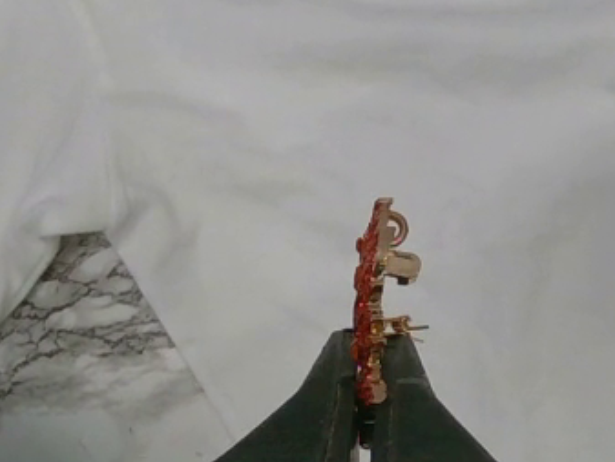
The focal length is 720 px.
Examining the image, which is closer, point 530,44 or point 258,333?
point 530,44

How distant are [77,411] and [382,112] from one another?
0.189 m

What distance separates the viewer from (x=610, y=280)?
27.9 cm

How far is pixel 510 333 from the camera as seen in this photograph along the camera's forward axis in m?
0.288

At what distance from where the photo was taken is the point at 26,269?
32.1cm

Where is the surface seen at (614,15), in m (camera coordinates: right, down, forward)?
(0.122, -0.086, 0.274)

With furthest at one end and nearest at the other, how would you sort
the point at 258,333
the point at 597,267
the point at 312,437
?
the point at 258,333 → the point at 597,267 → the point at 312,437

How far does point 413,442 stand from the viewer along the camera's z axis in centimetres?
8.7

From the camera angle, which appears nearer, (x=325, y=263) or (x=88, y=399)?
(x=325, y=263)

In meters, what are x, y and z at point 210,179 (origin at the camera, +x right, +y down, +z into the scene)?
(-0.040, -0.021, 0.309)

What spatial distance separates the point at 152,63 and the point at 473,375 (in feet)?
0.615

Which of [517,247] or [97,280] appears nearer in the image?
[517,247]

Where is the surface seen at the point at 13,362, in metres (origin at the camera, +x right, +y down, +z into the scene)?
(-0.130, 0.059, 0.336)

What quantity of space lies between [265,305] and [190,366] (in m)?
0.043

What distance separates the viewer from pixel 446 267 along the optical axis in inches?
11.49

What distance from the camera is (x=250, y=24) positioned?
11.95 inches

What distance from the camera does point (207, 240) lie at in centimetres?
31.1

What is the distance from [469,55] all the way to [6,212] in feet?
0.671

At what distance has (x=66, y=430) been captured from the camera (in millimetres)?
332

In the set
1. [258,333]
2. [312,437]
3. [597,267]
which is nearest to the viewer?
[312,437]

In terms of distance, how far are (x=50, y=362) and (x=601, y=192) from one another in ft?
0.819

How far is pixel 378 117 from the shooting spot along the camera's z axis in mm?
294

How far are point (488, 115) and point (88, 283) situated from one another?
18.7 centimetres
